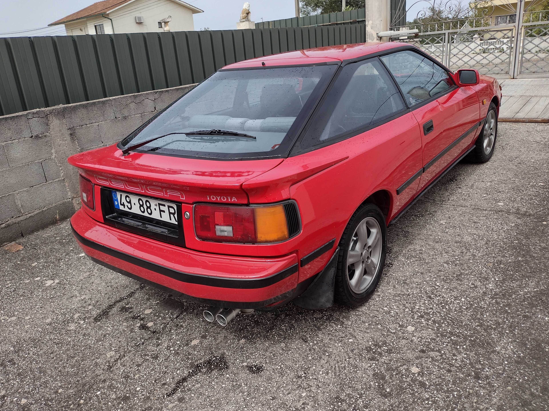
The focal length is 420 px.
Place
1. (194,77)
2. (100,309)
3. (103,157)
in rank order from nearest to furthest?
1. (103,157)
2. (100,309)
3. (194,77)

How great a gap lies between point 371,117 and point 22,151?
337 cm

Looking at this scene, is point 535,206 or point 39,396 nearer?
point 39,396

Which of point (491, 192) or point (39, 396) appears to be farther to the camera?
point (491, 192)

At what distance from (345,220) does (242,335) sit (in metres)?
0.93

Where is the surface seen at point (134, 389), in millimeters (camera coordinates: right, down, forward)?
(-716, 941, 2183)

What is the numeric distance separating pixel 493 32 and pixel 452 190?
27.7 feet

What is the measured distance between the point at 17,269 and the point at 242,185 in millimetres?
2843

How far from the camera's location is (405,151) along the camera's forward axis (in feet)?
9.18

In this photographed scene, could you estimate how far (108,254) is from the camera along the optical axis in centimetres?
237

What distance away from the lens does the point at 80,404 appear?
2.12m

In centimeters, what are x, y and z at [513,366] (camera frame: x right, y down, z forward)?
(116, 78, 206)

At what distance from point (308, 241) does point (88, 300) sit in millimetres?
1890

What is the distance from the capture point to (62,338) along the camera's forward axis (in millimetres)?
2654

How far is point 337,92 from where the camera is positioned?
8.08 feet

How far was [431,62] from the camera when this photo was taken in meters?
3.77

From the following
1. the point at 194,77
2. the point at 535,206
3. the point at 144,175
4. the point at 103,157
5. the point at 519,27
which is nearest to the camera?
the point at 144,175

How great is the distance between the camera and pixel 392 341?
2327mm

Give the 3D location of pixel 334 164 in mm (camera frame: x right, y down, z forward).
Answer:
(302, -208, 2149)

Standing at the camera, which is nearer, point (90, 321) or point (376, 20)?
point (90, 321)

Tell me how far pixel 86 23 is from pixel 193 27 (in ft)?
30.7

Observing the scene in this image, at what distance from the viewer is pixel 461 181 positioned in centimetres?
450

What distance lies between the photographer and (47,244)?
4069mm
